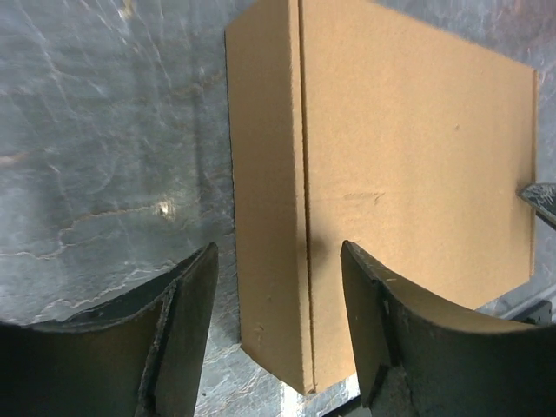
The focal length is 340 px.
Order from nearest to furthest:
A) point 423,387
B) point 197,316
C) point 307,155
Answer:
point 423,387 → point 197,316 → point 307,155

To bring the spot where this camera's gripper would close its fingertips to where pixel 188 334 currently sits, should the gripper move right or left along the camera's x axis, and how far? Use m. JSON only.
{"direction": "left", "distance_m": 0.028}

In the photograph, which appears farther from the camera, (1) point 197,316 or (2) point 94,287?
(2) point 94,287

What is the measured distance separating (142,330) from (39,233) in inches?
3.94

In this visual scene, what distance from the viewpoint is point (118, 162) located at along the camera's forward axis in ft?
0.514

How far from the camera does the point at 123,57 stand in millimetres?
156

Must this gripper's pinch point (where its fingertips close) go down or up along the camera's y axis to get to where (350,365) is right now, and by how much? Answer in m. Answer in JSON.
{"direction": "down", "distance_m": 0.057}

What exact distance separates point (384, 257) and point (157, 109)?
0.451ft

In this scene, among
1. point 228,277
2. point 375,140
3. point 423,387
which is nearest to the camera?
point 423,387

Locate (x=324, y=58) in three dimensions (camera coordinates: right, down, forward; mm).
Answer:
(18, -65, 146)

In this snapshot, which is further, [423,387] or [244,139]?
[244,139]

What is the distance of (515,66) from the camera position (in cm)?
26.0

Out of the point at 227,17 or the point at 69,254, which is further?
the point at 227,17

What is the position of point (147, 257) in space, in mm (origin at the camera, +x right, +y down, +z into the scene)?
(-66, 23, 166)

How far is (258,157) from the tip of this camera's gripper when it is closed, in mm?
47

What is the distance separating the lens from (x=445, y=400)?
60 mm

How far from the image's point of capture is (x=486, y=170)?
24.0 cm

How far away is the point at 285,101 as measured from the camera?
0.142 m

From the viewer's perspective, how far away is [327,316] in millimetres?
156

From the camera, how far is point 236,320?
0.646ft

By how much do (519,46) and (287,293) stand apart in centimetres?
44.4

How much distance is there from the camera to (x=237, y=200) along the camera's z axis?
186mm

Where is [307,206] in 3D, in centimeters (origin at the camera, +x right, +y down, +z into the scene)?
(1.1, -0.1, 14.8)

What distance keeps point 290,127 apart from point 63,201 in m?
0.102

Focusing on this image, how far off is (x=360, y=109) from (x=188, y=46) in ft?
0.305

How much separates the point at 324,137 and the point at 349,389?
203 millimetres

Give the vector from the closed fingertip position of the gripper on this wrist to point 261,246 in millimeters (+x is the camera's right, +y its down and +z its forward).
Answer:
(-9, -1, 18)
